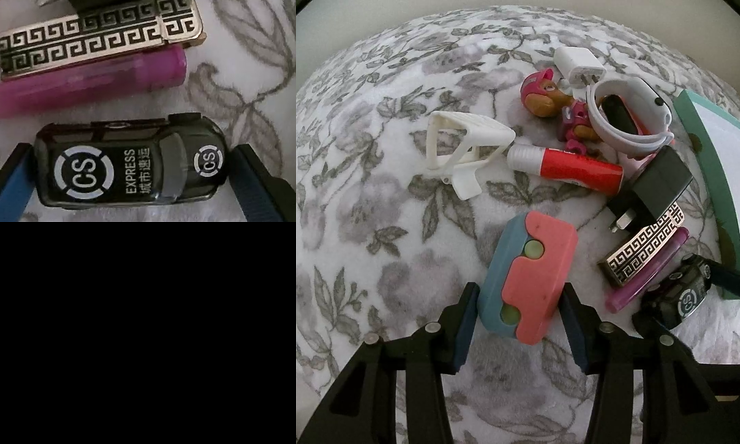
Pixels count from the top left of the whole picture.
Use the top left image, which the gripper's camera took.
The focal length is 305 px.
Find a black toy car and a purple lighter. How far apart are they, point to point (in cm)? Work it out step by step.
Black toy car: at (129, 164), depth ≈ 9.1 cm
Purple lighter: at (80, 86), depth ≈ 10.7 cm
Gap across the image ≈ 2.9 cm
Depth gap = 10.7 - 9.1 = 1.6 cm
Straight-line distance = √(gap across the image² + depth gap²) = √(2.9² + 1.6²) = 3.3 cm
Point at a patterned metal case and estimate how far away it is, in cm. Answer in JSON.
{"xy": [100, 34], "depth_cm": 11.1}
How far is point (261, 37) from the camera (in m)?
0.126
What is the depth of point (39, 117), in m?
0.120
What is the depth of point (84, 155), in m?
0.091
